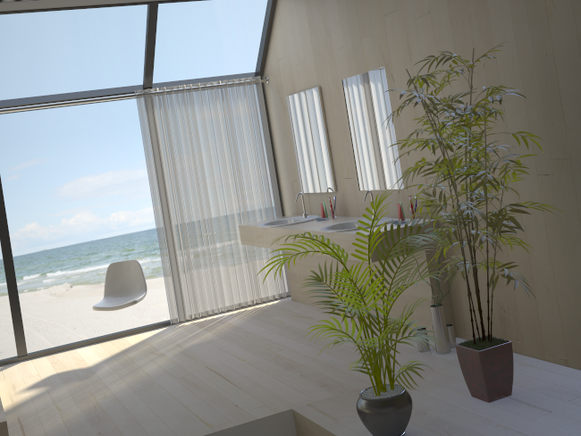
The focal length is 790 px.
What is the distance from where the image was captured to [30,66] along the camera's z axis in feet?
53.6

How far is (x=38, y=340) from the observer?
16614mm

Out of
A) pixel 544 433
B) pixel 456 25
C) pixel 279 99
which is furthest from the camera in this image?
pixel 279 99

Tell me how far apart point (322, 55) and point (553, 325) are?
2908 mm

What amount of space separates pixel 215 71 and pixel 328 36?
11.4 m

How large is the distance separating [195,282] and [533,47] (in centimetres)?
398

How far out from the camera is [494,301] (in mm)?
4796

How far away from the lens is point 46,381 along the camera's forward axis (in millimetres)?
5865

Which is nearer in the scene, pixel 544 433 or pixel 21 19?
pixel 544 433

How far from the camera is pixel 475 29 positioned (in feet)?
14.6

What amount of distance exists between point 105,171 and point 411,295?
1249 cm

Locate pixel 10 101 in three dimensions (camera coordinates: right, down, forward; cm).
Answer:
(-235, -98, 659)

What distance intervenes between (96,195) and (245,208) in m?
10.2

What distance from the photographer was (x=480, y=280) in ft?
16.0

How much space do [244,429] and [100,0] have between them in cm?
353

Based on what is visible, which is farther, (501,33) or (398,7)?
(398,7)

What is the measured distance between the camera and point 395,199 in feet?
18.5

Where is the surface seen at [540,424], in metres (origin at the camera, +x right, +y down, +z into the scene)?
(1.10, 0.91, 3.60)

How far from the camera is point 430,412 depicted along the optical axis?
3.98 m

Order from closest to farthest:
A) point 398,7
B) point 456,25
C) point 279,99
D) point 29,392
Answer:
point 456,25 → point 398,7 → point 29,392 → point 279,99

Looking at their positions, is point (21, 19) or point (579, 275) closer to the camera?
point (579, 275)

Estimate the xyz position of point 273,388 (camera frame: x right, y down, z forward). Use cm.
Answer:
(-10, 100, 479)

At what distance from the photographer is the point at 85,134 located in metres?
16.7
